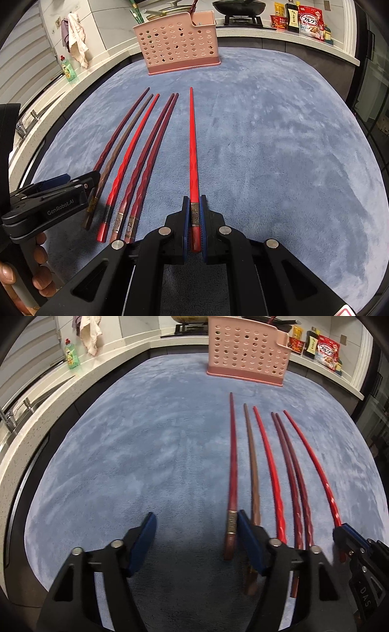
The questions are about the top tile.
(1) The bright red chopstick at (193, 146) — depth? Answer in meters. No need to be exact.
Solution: 0.16 meters
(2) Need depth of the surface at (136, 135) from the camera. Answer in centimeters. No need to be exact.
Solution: 19 centimeters
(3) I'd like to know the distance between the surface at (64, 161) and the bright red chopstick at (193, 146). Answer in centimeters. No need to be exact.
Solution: 24 centimeters
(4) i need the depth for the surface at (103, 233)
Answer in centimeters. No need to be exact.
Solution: 11 centimeters
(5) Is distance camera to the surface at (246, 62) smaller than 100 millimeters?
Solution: No
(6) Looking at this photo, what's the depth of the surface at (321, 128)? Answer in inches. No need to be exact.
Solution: 6 inches
